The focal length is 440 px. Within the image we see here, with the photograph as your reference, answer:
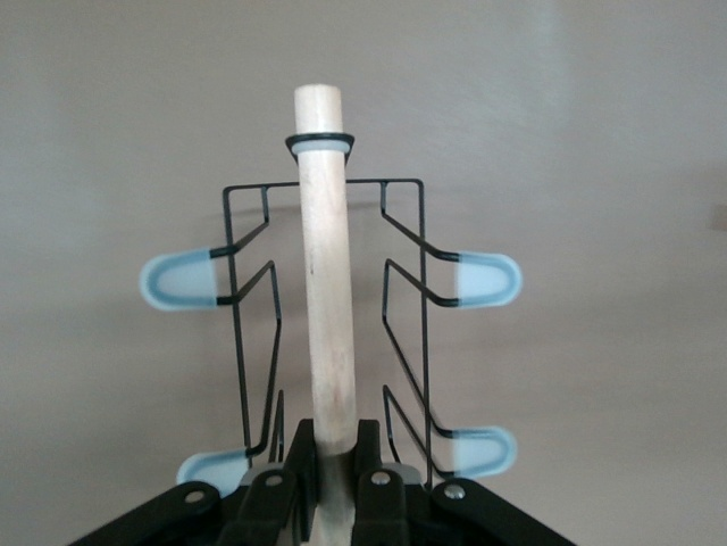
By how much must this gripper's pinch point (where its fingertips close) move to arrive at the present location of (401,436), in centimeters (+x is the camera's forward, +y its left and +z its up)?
(25.8, -4.3, -9.0)

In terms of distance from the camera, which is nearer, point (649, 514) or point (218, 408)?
point (218, 408)

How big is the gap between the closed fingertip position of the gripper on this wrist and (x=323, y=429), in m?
0.028

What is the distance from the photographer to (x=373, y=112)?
37.0cm

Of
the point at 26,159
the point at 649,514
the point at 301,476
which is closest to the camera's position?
the point at 301,476

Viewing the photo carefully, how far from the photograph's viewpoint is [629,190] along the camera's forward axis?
0.393 m

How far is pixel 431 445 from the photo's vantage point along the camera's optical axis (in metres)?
0.421

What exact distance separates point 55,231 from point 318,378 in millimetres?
350

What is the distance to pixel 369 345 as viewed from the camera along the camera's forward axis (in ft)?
1.330

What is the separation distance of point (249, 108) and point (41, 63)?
16.6 centimetres

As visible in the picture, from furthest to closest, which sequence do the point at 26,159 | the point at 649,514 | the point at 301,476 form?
the point at 649,514 → the point at 26,159 → the point at 301,476

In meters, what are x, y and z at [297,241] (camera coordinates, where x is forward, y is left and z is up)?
(0.386, 0.061, 0.032)

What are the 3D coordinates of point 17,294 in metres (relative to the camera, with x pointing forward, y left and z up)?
(0.380, 0.304, -0.014)

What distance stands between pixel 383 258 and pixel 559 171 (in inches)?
6.83

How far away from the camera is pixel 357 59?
0.362m

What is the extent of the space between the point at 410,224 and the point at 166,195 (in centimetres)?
21.1

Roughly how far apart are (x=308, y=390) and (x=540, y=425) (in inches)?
8.98

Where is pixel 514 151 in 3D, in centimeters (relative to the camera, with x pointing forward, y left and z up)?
(38.2, -12.8, 11.0)

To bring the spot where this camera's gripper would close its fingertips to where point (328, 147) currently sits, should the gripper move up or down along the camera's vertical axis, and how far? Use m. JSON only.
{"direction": "up", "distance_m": 0.100}

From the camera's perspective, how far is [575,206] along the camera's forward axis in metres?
0.393

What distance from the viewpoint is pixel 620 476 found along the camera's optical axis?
0.443 m

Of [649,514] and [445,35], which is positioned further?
[649,514]

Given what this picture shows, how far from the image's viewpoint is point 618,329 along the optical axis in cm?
41.6

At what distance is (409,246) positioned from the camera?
1.285 feet

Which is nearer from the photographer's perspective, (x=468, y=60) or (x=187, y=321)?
(x=468, y=60)

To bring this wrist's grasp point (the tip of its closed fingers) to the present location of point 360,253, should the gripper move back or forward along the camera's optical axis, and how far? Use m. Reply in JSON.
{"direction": "forward", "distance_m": 0.226}

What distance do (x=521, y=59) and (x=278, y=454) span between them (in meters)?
0.383
